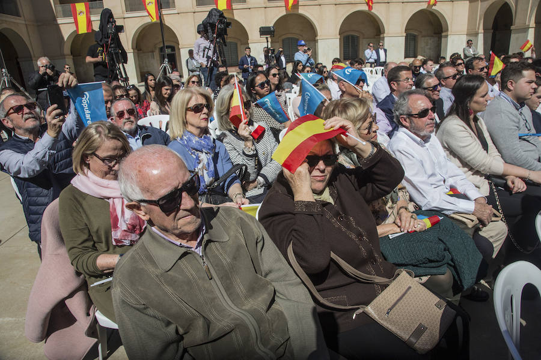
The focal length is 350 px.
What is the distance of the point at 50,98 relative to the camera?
2930mm

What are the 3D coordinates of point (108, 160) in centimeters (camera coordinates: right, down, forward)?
(-110, -13, 234)

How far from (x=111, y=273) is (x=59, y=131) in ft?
4.58

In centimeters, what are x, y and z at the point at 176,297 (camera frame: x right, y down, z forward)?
(-44, 55, 161)

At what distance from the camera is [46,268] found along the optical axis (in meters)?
2.27

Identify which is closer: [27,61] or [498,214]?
[498,214]

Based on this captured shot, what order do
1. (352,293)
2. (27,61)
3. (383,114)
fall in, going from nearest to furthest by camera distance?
(352,293) < (383,114) < (27,61)

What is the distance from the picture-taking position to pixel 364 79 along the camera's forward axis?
7.18 meters

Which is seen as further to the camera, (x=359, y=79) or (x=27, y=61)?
(x=27, y=61)

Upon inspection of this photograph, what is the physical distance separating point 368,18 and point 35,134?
1165 inches

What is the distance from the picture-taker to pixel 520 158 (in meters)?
3.70

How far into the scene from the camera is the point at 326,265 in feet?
6.11

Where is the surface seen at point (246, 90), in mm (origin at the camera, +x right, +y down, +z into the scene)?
(-367, -1379, 5336)

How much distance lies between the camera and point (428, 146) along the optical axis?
3.15m

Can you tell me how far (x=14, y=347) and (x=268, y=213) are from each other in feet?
7.94

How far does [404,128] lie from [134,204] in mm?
2439

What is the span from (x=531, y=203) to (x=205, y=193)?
309cm

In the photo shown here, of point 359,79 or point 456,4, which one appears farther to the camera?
point 456,4

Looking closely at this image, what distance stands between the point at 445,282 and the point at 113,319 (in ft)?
7.33

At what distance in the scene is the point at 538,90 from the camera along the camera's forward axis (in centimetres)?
454

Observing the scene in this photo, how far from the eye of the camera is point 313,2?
24.4 meters

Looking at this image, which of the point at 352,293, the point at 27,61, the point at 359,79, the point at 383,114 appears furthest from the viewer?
the point at 27,61

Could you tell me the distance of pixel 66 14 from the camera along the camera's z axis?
2453 centimetres
